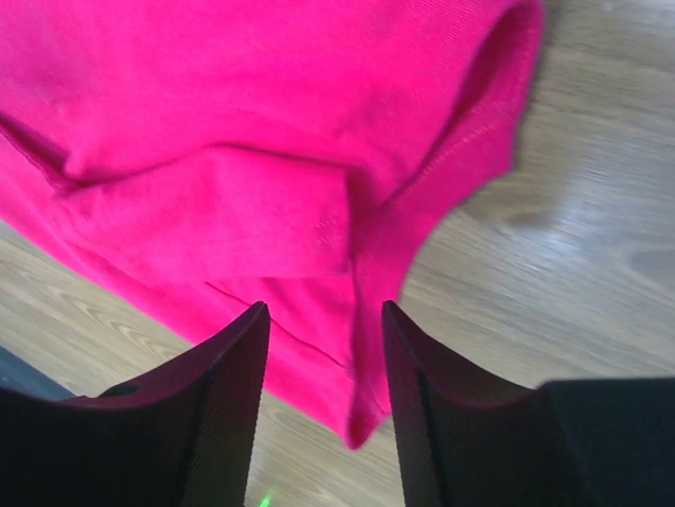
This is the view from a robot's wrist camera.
Of the spot at pixel (445, 178) and the spot at pixel (344, 459), the more remote from the camera is the spot at pixel (344, 459).
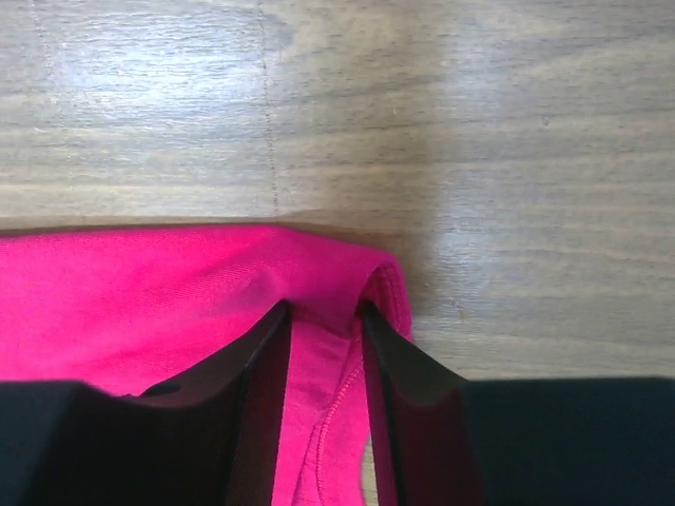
Of the spot at pixel (109, 384) and the spot at pixel (167, 274), the more remote from the camera is the spot at pixel (109, 384).
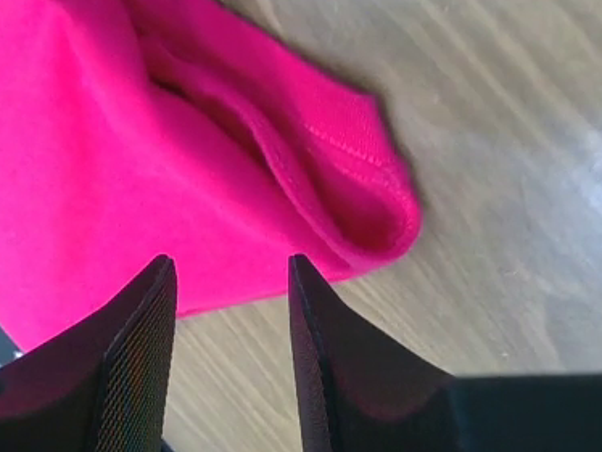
Of the spot at pixel (301, 143) and the spot at pixel (57, 444), the more remote from the camera is the spot at pixel (301, 143).
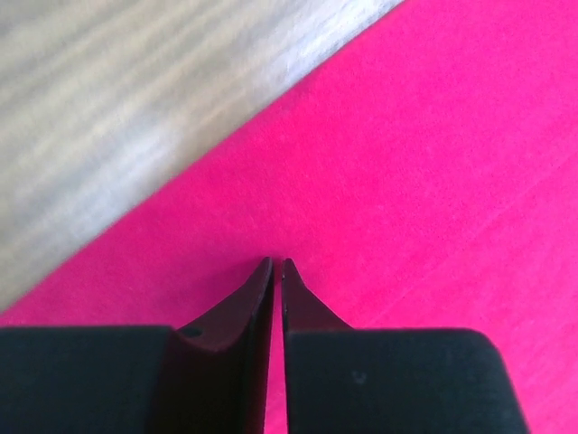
Of the spot at pixel (75, 120) and the spot at pixel (429, 120), the more remote from the camera is the spot at pixel (429, 120).
